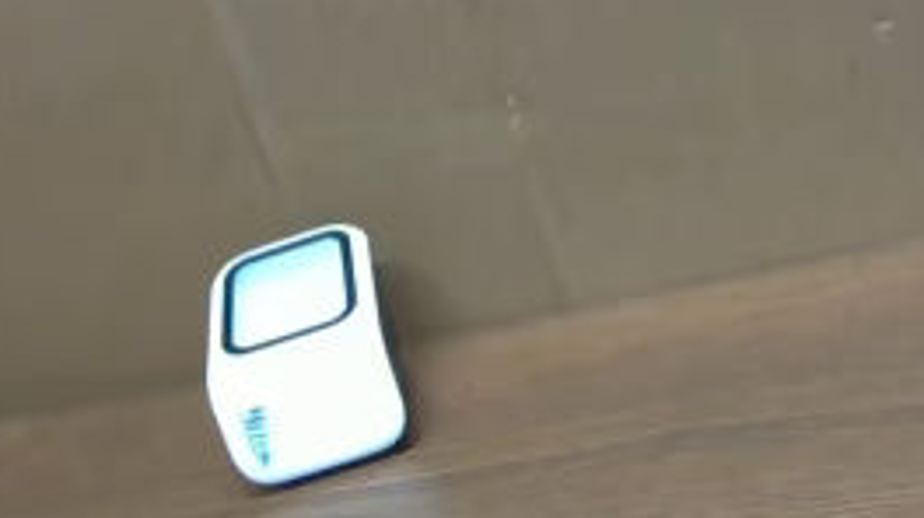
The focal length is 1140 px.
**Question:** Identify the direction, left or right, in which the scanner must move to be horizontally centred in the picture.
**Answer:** right

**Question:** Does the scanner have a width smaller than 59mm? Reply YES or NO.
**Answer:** NO

